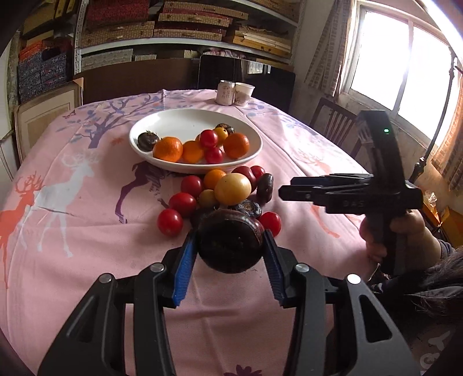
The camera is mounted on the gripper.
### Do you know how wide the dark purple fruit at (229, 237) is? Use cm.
4.0 cm

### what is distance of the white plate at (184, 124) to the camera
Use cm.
39.1 cm

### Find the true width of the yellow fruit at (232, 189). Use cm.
4.3 cm

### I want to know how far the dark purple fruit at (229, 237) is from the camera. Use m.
0.107 m

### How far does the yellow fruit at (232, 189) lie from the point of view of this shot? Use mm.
196 mm

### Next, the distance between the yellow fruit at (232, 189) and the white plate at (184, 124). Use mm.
271 mm

